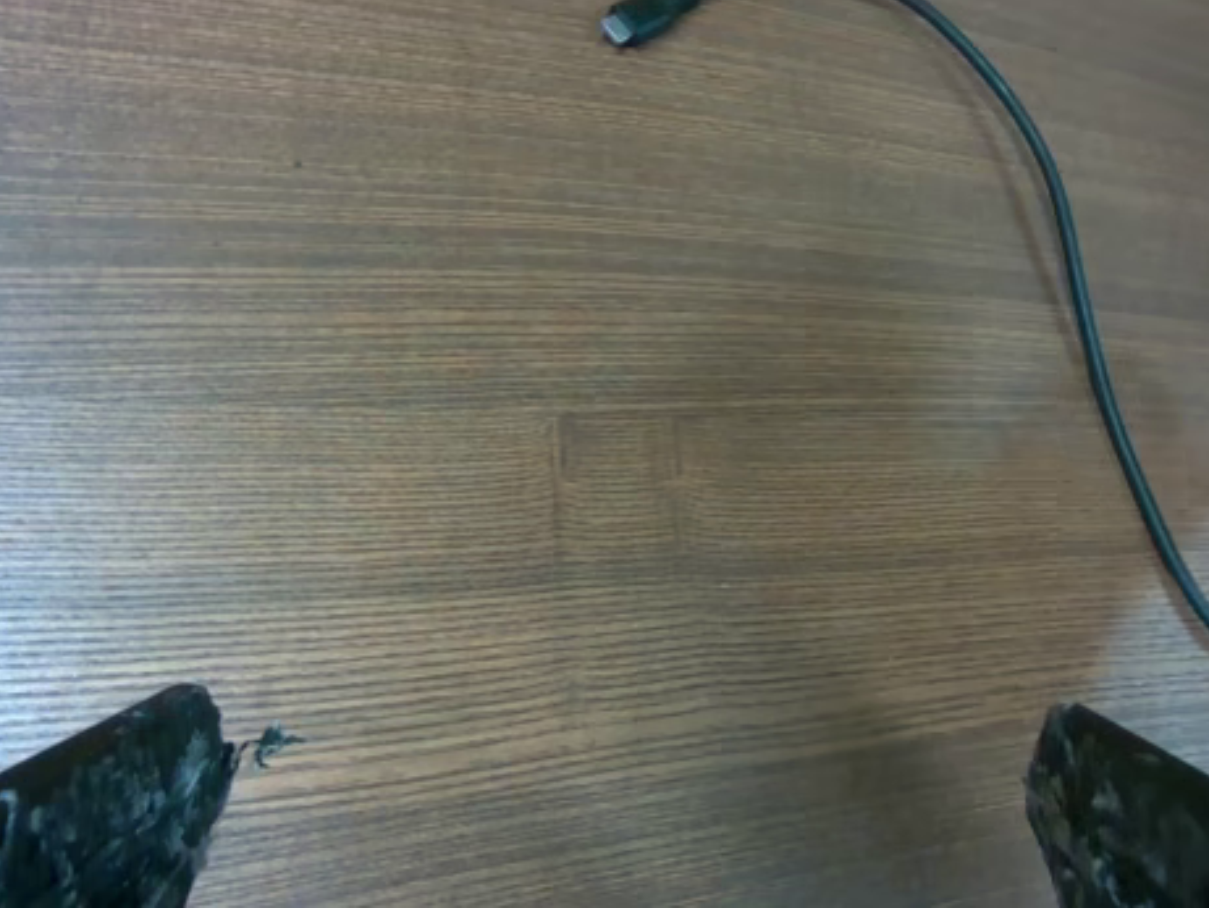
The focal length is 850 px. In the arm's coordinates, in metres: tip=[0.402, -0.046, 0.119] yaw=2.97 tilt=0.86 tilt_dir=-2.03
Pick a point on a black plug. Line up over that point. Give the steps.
Black plug: pixel (641, 17)
Spot straight below the gripper: (465, 746)
Offset right in the picture ≈ 0.042 m
Offset up in the picture ≈ 0.249 m
Picture right, in the arm's axes = (cos(yaw), sin(yaw)) = (cos(2.97), sin(2.97)) = (-0.985, 0.171)
Picture up, in the arm's axes = (-sin(yaw), cos(yaw)) = (-0.171, -0.985)
Move = offset right × picture right + offset up × picture up = 0.042 × (-0.985, 0.171) + 0.249 × (-0.171, -0.985) = (-0.084, -0.238) m
New position = tip + move = (0.402, -0.046) + (-0.084, -0.238) = (0.318, -0.284) m
Length of the move = √((-0.084)² + (-0.238)²) = 0.252 m
Lined up before the move (within 0.02 m)? 0.252 ≥ 0.02, so no
